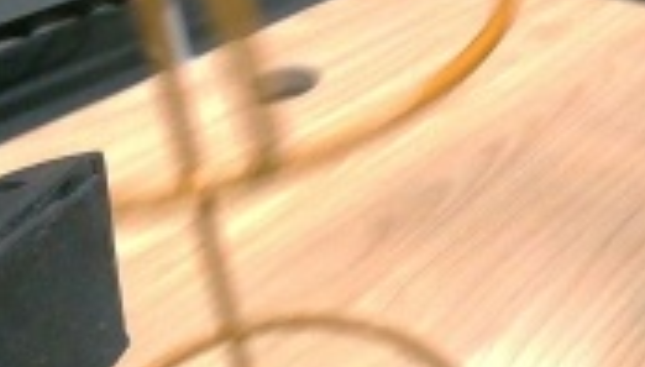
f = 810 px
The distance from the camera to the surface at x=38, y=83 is 205.5 cm.
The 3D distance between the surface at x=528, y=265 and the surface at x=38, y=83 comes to 187.9 cm.
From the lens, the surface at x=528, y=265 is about 36.9 cm away.
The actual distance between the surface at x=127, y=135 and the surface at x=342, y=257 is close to 19.8 cm.
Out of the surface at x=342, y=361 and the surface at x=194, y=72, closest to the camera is the surface at x=342, y=361.
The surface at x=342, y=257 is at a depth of 39.5 cm.
